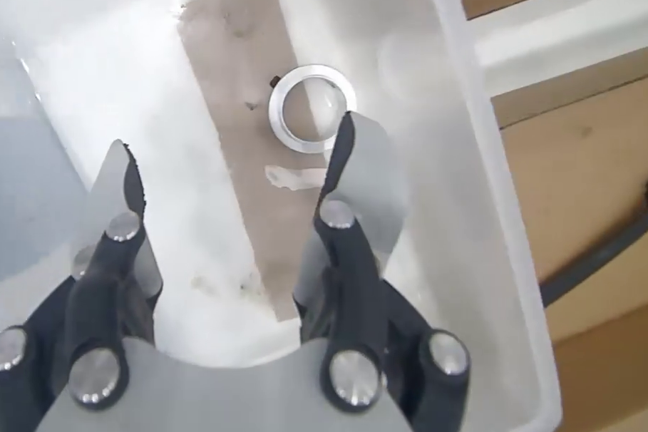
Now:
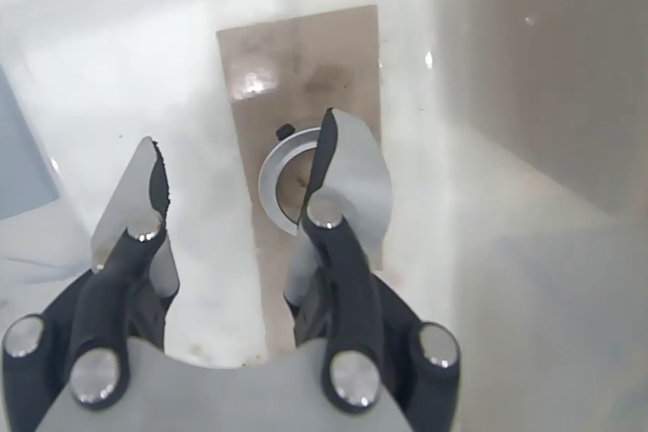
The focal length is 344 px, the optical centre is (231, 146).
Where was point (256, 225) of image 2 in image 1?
[224, 150]
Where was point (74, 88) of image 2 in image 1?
[76, 66]
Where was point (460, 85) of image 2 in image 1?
[337, 14]
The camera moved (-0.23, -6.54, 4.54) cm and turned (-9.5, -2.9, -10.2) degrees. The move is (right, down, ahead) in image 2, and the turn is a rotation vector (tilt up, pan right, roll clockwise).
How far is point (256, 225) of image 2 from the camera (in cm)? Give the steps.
Same point in image 1: (224, 150)
Lens distortion: small
Without the rotation = (224, 150) rotated by (9.5, 2.9, 10.2) degrees = (246, 93)
Parallax in y = 93 − 225 = -132 px
Pixels from centre = 93 − 146 = -53 px
Depth = (focal length × move down − pixels from centre × move ahead) / parallax = (344 × (-6.54) − (-53) × 4.54) / (-132) = (-2249.76 − (-240.62)) / (-132) = -2009.14 / (-132) = 15.2 cm
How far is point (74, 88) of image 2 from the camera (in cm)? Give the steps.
Same point in image 1: (76, 66)
Lens distortion: small
Without the rotation = (76, 66) rotated by (9.5, 2.9, 10.2) degrees = (110, -21)
Parallax in y = -21 − 88 = -109 px
Pixels from centre = -21 − 146 = -167 px
Depth = (focal length × move down − pixels from centre × move ahead) / parallax = (344 × (-6.54) − (-167) × 4.54) / (-109) = (-2249.76 − (-758.18)) / (-109) = -1491.58 / (-109) = 13.7 cm
